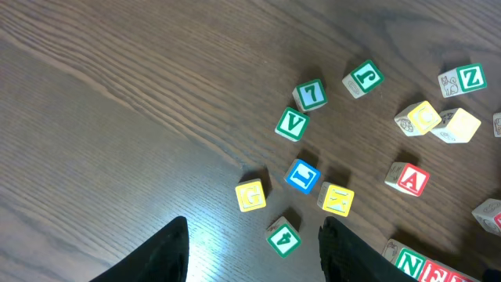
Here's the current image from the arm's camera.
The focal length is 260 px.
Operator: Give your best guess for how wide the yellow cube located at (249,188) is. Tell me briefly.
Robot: 2.9cm or so.
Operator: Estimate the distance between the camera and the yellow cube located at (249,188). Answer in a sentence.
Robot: That's 29.1cm.
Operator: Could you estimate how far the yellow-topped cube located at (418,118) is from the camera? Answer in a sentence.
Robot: Its depth is about 28.9cm.
